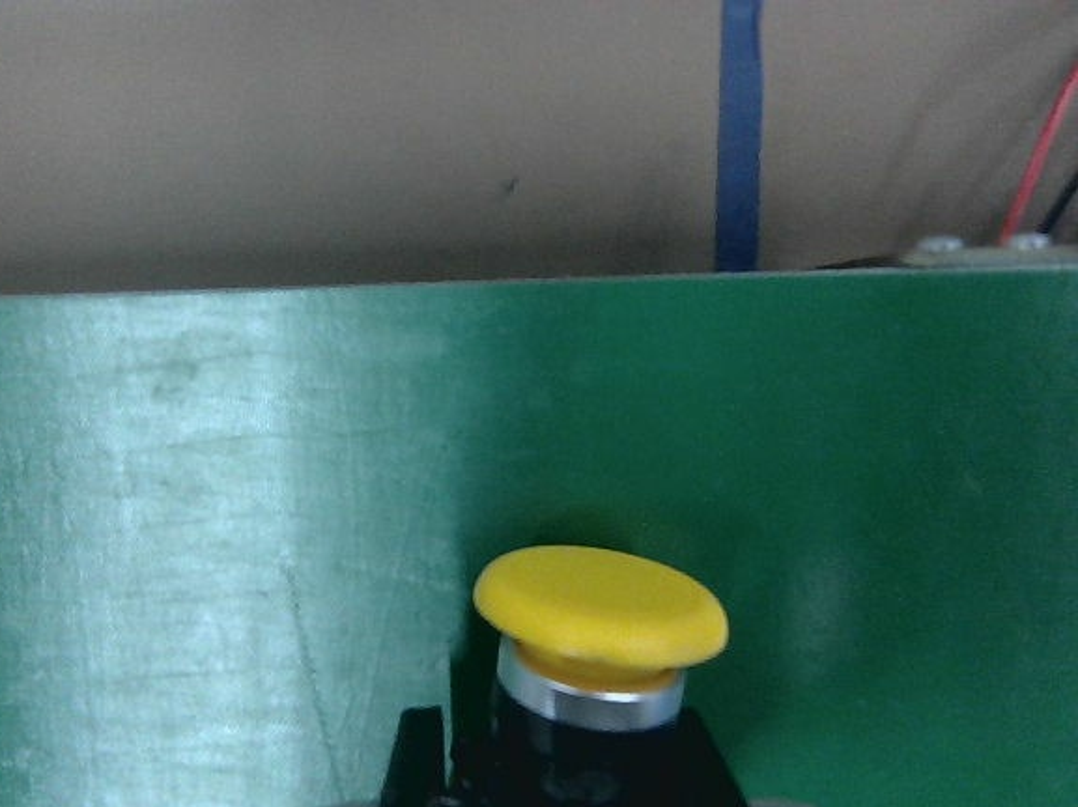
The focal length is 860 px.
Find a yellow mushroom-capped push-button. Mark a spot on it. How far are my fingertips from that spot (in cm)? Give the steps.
Where the fingertips would meet: pixel (549, 767), depth ≈ 16.0 cm
Yellow mushroom-capped push-button: pixel (602, 621), depth ≈ 13.9 cm
Forward = object depth − fingertip depth = 13.9 − 16.0 = -2.1 cm
Right of the fingertips ≈ 0.7 cm
Down from the fingertips ≈ -3.1 cm
Distance = √(forward² + right² + down²) = √((-2.1)² + 0.7² + (-3.1)²) = 3.8 cm
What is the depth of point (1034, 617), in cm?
15.7
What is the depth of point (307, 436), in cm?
16.2
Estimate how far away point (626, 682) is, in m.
0.140
